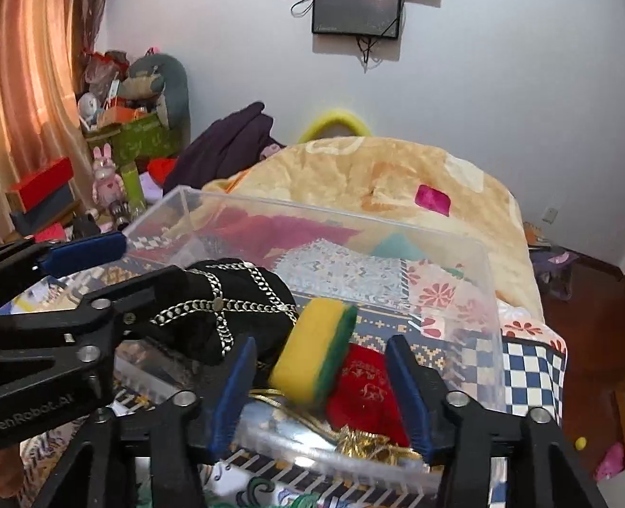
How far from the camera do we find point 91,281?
6.28 inches

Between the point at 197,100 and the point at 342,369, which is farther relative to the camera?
the point at 197,100

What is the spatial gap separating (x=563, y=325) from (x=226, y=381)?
5.036 feet

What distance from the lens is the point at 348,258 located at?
0.226 m

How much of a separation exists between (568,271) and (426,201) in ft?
3.742

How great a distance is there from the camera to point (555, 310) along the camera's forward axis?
1.052 meters

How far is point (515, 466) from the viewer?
0.167 feet

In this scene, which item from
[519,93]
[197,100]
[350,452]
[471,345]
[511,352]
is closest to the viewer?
[350,452]

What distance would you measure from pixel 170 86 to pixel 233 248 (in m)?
1.589

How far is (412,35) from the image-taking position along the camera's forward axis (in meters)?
1.019

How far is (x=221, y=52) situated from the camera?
127.9cm

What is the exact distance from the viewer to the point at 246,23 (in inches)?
45.42

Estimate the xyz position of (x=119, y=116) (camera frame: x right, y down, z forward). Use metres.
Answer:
(-0.980, -0.718, 1.144)

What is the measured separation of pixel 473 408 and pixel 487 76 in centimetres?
151.0

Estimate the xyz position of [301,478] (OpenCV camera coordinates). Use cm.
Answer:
(-0.7, 12.7, 13.2)

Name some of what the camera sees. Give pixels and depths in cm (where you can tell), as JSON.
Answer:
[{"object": "red pouch", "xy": [365, 393], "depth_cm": 15.1}, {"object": "clear plastic bin", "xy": [479, 289]}]

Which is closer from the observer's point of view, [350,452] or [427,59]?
[350,452]

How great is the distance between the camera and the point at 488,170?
129.5cm
